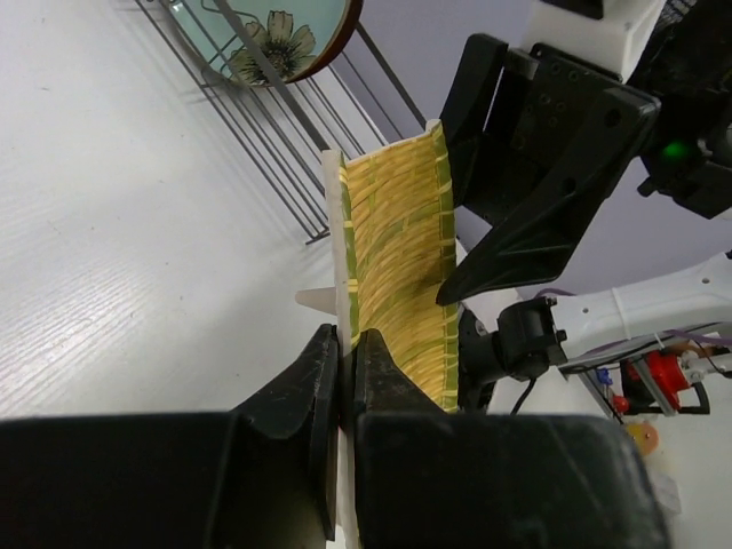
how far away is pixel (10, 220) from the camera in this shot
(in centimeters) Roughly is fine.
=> Roughly 30 centimeters
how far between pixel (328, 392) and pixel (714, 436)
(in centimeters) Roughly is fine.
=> Roughly 280 centimeters
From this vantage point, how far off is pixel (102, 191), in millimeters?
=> Roughly 349 millimeters
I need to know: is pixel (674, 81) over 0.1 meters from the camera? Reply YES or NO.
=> YES
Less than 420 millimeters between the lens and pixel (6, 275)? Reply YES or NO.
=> YES
